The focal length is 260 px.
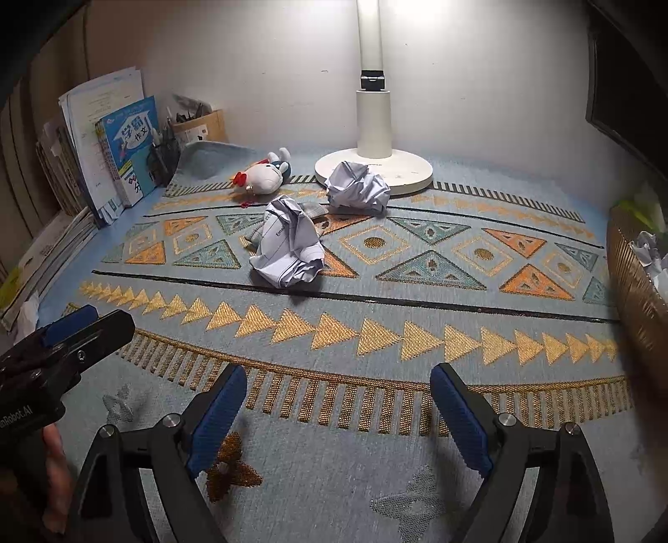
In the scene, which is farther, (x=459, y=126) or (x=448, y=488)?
(x=459, y=126)

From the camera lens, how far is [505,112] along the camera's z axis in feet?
0.862

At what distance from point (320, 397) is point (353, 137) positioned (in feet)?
1.296

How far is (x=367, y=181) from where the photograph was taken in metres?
0.226

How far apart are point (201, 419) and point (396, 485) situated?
0.304 ft

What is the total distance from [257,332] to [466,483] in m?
0.154

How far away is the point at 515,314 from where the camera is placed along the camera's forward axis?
15.5 centimetres

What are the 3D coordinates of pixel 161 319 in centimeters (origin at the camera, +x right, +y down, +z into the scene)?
(-14.3, 1.9, 17.5)

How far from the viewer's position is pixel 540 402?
11.0 centimetres

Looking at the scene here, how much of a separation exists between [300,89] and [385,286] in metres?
0.368

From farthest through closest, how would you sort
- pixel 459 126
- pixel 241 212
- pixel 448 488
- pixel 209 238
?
pixel 459 126 > pixel 241 212 > pixel 209 238 > pixel 448 488

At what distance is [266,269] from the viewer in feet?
0.601

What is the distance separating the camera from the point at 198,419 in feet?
0.226

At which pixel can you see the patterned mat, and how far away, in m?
[376,471], 0.102 m

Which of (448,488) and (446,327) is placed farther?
(446,327)

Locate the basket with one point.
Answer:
(634, 287)

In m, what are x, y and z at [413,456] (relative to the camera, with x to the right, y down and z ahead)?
(0.038, 0.079, 0.105)

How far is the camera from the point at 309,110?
0.343 m

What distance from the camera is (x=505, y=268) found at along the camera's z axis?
0.613 feet
